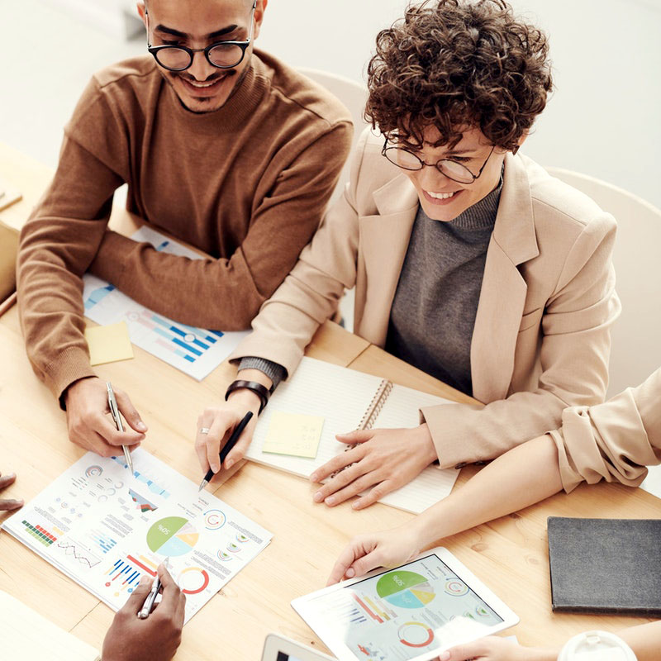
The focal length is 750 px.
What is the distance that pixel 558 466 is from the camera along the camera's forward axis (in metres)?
1.32

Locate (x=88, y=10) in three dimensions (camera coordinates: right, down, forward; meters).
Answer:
(-1.21, -1.60, 3.77)

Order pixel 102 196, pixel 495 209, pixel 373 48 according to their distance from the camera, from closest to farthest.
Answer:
pixel 495 209, pixel 102 196, pixel 373 48

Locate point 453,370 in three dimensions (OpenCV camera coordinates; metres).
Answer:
(0.28, 0.09, 1.69)

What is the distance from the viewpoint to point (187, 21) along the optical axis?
1.38 meters

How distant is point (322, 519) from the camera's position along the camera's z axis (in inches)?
51.3

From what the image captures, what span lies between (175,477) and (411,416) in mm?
458

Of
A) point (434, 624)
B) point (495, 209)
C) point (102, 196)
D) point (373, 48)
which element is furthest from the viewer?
point (373, 48)

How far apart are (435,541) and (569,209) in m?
0.63

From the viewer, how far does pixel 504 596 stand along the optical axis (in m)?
1.21

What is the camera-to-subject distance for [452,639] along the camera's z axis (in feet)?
3.70

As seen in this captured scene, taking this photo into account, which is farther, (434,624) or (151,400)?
(151,400)

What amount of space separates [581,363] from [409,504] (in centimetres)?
41

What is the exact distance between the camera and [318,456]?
139 centimetres

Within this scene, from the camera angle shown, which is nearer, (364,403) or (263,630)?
(263,630)

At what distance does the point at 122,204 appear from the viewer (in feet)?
6.20

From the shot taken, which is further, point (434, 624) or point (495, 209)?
point (495, 209)

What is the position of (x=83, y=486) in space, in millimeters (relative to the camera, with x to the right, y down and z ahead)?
(-438, 275, 1331)

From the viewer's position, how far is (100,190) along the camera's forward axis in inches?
66.4

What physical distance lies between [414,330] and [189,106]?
0.68 metres

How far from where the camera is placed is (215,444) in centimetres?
133

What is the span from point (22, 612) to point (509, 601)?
741mm

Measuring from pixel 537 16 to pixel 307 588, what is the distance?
187 cm
